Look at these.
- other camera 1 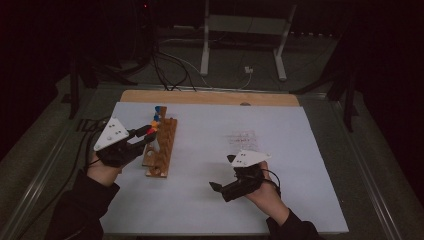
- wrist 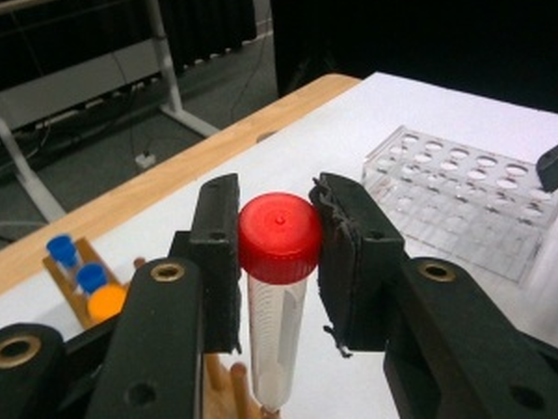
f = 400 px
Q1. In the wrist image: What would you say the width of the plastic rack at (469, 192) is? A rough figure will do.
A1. 10 centimetres

